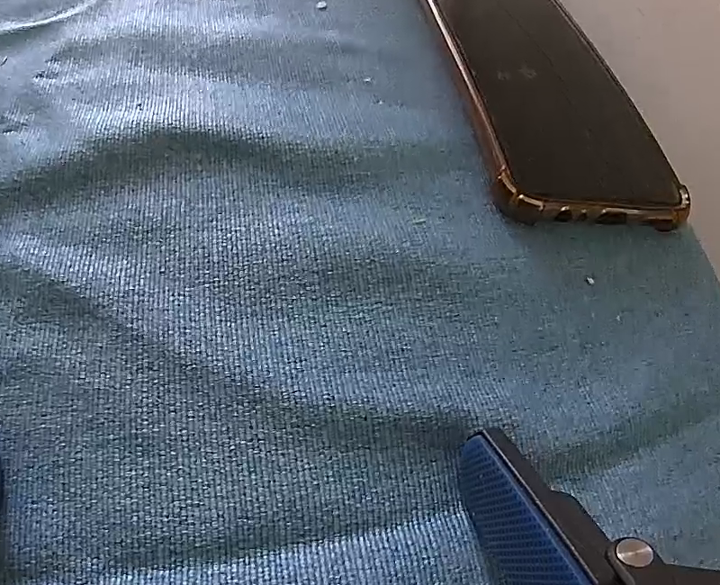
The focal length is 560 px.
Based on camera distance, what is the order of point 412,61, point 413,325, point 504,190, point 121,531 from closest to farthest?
point 121,531
point 413,325
point 504,190
point 412,61

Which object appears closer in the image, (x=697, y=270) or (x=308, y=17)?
(x=697, y=270)

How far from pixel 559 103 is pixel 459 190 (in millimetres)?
64

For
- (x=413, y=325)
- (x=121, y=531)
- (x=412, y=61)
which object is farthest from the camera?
(x=412, y=61)

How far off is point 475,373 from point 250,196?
77 millimetres

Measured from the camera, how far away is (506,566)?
0.096 metres

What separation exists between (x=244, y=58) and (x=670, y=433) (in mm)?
187

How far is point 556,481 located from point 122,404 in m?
0.102

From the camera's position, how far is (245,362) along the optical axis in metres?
0.124

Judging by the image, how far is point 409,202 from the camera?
16.1 centimetres

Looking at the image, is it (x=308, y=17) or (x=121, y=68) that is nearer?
(x=121, y=68)

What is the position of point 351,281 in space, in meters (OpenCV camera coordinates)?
(-0.002, -0.003, 0.142)

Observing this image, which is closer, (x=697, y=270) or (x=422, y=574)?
(x=422, y=574)

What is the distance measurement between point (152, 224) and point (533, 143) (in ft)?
0.407

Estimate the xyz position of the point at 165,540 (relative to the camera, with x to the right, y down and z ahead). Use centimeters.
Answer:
(-3.7, 5.1, 9.8)

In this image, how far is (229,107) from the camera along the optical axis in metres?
0.170

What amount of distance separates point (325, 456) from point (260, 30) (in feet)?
0.545

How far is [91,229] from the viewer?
136 millimetres

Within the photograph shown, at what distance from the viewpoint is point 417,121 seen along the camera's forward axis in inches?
7.22

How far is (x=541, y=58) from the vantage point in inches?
8.13

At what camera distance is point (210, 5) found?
8.14 inches

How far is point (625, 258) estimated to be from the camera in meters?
0.165

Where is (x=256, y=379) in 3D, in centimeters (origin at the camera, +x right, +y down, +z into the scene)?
(-2.3, 2.0, 12.2)
